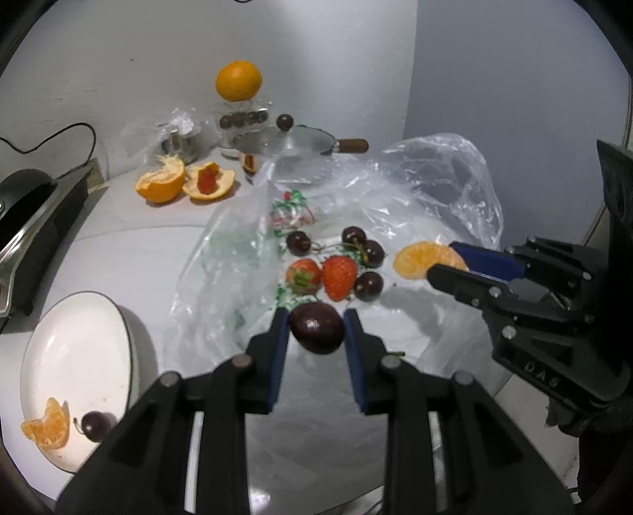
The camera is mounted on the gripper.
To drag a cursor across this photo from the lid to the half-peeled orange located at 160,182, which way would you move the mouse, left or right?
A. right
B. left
B
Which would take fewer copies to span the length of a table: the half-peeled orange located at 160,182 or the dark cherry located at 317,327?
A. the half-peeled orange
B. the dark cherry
A
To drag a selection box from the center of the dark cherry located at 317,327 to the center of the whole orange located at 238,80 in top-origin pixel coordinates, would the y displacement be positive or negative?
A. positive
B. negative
B
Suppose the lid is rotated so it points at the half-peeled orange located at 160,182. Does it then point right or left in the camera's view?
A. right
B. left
B
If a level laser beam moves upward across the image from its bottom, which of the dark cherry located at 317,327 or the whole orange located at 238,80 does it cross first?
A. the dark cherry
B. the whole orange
A
